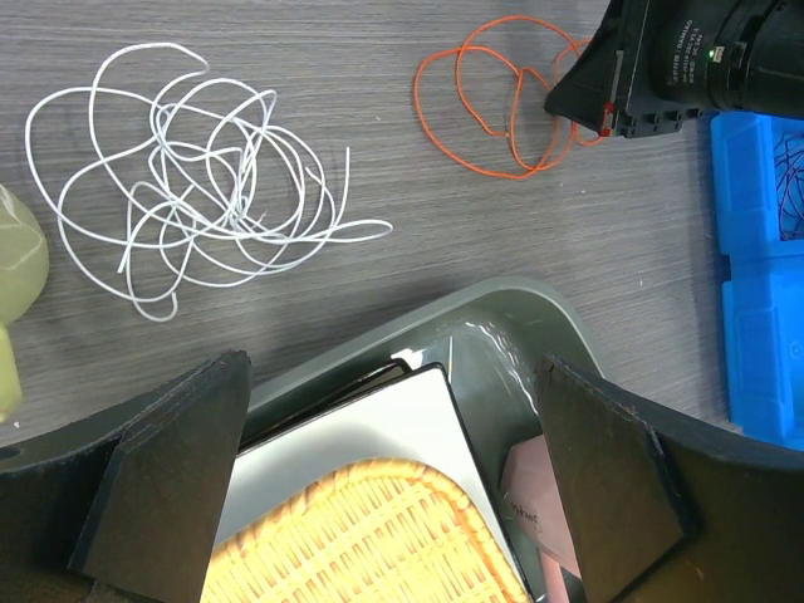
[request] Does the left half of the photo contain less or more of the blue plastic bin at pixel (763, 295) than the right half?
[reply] Less.
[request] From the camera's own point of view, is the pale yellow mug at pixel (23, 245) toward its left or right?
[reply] Left.
